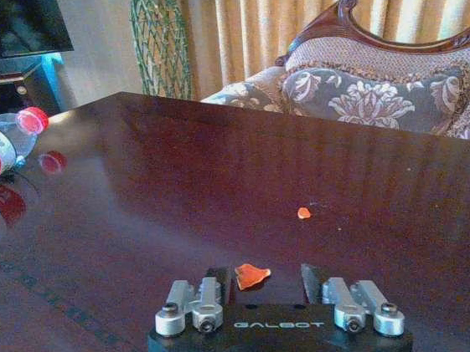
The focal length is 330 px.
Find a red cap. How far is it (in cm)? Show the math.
Pixel: (33, 120)
Edge pixels: (17, 120), (48, 120)
Size in the image = 48 - 17 = 31 px
Physical size ≈ 4.0 cm
Depth = focal length * physical size / size in the image = 330 * 4.0 / 31 = 42.6 cm
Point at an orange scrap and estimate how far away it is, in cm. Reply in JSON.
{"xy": [250, 275], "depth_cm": 22.7}
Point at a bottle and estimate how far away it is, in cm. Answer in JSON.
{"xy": [12, 131], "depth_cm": 37.2}
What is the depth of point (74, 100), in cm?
228.3
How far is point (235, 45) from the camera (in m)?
2.283
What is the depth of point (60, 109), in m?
2.328
